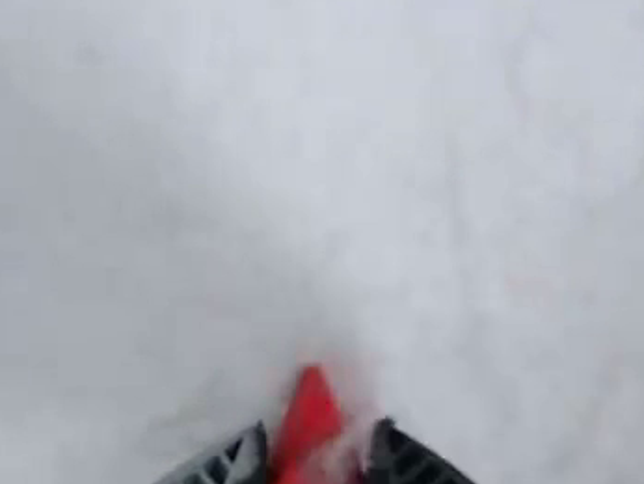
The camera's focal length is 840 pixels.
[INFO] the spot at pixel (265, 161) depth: 4.5 inches
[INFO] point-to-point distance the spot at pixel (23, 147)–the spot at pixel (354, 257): 1.9 inches
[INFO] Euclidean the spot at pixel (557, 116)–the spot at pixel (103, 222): 2.5 inches
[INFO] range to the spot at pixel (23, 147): 4.5 inches
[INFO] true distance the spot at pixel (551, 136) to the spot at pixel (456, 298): 1.0 inches
